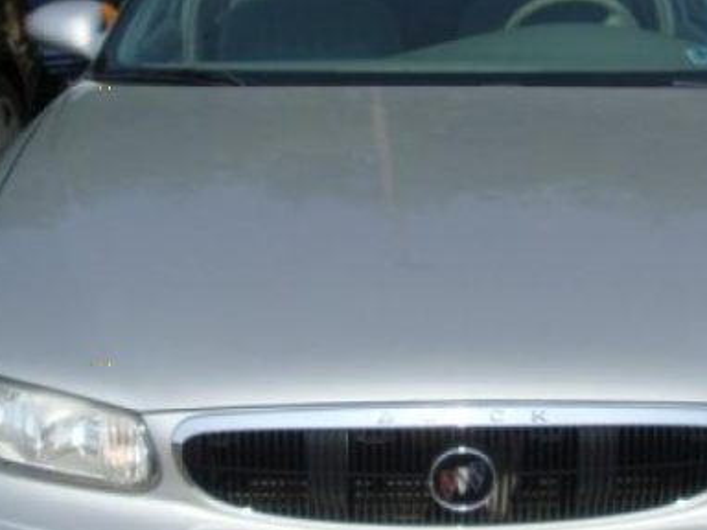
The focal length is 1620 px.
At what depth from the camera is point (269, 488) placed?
8.46 feet

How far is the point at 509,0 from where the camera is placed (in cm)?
412

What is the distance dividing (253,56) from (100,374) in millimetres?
1499

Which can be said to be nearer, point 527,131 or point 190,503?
point 190,503

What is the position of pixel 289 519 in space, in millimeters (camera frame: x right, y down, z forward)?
(-100, 402, 2563)

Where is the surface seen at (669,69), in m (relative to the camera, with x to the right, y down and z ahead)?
(0.77, -0.48, 3.90)

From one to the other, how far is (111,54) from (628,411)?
1.99m

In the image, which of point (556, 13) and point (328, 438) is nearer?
point (328, 438)

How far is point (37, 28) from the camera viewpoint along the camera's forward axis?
443 centimetres

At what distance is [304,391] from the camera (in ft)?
8.31

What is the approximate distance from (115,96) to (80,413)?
1364 mm

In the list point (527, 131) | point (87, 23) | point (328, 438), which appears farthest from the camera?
point (87, 23)

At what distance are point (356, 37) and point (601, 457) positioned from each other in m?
1.73

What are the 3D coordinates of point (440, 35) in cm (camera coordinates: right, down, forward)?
(22, -57, 403)

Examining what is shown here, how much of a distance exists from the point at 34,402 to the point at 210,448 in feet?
1.02

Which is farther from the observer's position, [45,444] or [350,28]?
[350,28]

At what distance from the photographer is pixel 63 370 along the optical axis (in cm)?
265

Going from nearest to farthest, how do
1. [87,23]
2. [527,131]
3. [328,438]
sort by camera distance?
[328,438]
[527,131]
[87,23]

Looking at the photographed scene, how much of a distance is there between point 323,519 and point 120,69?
175 cm

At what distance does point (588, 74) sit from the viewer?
3874 mm

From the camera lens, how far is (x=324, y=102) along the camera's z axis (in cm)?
370

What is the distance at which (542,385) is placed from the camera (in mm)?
2519

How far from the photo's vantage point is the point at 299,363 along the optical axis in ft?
8.46
